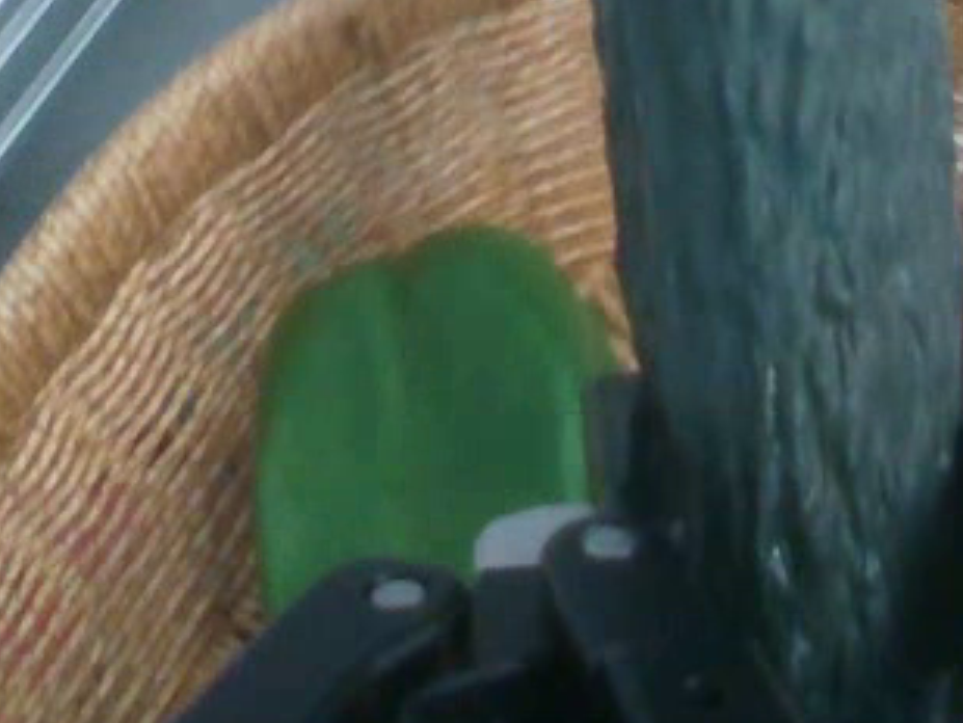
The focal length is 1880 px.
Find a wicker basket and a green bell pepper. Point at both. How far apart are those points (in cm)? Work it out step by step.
Wicker basket: at (29, 571), depth ~ 34.0 cm
Green bell pepper: at (425, 375), depth ~ 31.1 cm
Gap in the image plane ~ 8.1 cm
Depth gap = 34.0 - 31.1 = 2.9 cm
Distance = sqrt(gap in the image plane**2 + depth gap**2) = sqrt(8.1**2 + 2.9**2) = 8.6 cm
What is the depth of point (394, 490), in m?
0.30
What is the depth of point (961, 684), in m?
0.15
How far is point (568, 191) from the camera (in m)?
0.36
